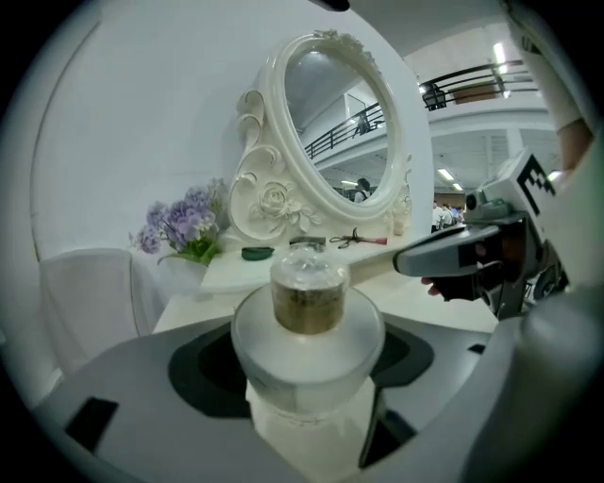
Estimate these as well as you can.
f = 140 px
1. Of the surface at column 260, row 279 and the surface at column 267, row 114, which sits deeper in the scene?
The surface at column 267, row 114
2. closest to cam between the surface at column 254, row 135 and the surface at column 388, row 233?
The surface at column 254, row 135
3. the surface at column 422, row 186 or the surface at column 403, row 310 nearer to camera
The surface at column 403, row 310
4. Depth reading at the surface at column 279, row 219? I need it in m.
Roughly 0.284 m
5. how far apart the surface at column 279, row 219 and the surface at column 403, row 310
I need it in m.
Roughly 0.303 m
